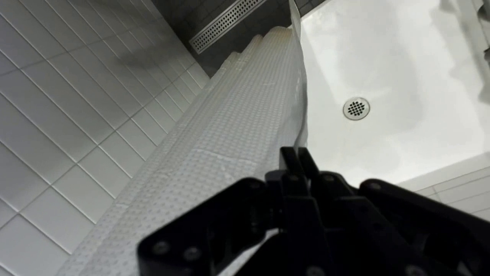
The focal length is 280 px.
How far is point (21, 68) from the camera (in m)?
0.613
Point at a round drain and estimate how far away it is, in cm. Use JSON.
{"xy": [356, 108], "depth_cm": 128.3}
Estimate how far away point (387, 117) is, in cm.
127.9
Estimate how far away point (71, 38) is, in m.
0.760
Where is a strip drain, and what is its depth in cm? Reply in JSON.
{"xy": [226, 25], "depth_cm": 120.1}
